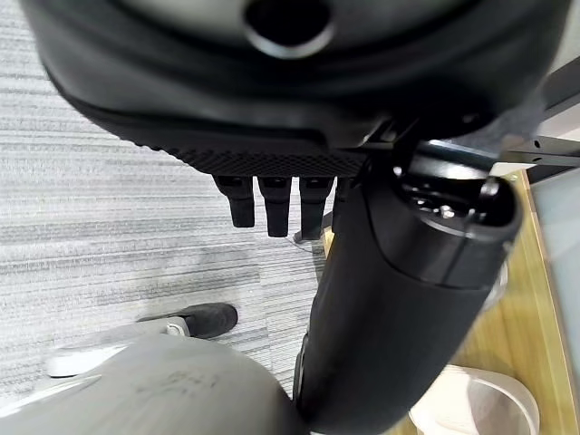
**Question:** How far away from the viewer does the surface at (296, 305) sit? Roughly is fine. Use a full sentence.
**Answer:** Looking through the camera, the surface at (296, 305) is about 597 millimetres away.

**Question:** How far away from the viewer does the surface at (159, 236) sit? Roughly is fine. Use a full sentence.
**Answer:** Looking through the camera, the surface at (159, 236) is about 521 millimetres away.

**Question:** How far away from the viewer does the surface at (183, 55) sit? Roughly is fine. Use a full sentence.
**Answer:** Looking through the camera, the surface at (183, 55) is about 43 millimetres away.

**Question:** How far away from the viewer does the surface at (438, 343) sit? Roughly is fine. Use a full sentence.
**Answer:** Looking through the camera, the surface at (438, 343) is about 58 millimetres away.

